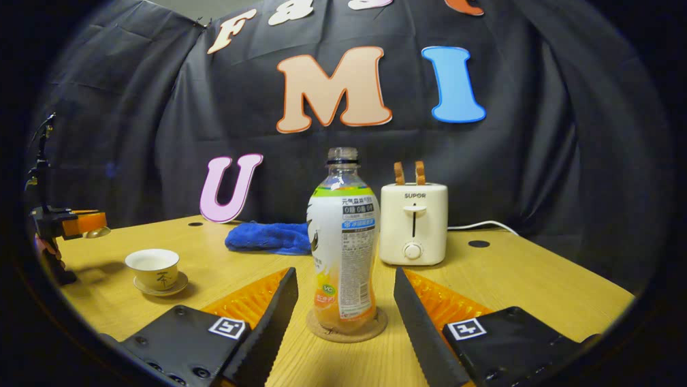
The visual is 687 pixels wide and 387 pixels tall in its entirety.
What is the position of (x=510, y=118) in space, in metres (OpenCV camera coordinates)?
(0.583, -0.288, 0.553)

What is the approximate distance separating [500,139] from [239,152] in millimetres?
1032

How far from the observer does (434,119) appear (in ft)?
2.12

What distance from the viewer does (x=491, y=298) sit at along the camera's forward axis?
22.3cm

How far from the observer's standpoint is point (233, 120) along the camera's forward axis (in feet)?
2.76

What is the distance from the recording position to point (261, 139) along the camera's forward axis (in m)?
0.81

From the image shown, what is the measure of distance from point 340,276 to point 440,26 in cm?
98.8

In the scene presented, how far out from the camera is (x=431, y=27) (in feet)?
1.86

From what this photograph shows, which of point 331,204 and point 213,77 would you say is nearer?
point 331,204

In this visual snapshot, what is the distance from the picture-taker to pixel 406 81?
2.104 feet

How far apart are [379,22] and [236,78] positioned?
703 mm

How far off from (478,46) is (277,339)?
1.01m

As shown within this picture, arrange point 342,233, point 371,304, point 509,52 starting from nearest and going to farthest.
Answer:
point 342,233, point 371,304, point 509,52

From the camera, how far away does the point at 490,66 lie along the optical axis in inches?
21.22

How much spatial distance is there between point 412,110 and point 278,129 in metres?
0.49

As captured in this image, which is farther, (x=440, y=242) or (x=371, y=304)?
(x=440, y=242)

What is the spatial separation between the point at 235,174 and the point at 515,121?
1.14 m

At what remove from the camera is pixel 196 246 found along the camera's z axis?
46.1 centimetres

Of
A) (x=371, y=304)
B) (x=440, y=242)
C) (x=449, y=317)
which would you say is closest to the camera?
(x=449, y=317)

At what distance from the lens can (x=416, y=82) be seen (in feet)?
2.08

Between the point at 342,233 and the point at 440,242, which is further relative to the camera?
the point at 440,242

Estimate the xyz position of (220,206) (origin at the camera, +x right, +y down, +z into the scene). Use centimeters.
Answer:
(-51.0, 7.0, 80.5)

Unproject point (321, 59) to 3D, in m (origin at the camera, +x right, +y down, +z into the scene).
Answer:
(-0.091, -0.573, 0.680)
